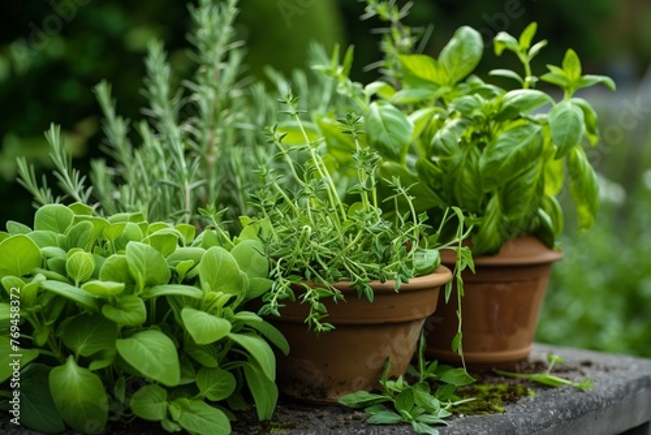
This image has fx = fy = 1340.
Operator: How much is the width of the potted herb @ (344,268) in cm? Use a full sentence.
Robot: The potted herb @ (344,268) is approximately 17.0 cm in width.
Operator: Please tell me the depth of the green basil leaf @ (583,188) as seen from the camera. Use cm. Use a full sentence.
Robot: The depth of the green basil leaf @ (583,188) is 129.6 cm.
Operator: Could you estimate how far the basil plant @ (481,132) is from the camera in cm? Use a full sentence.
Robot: From where the picture was taken, the basil plant @ (481,132) is about 124.5 cm away.
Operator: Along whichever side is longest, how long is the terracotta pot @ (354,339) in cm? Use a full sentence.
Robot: The length of the terracotta pot @ (354,339) is about 17.0 cm.
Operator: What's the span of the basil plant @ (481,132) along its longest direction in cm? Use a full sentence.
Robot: Physically, the basil plant @ (481,132) is about 28.5 cm in length.
